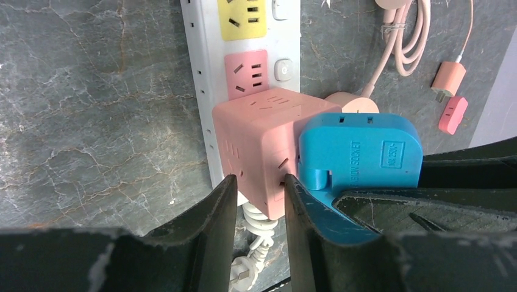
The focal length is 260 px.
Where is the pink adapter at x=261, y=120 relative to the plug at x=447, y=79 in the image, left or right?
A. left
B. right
A
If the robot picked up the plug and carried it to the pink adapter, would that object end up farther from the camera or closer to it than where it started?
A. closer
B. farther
A
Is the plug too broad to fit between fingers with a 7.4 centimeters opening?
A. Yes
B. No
B
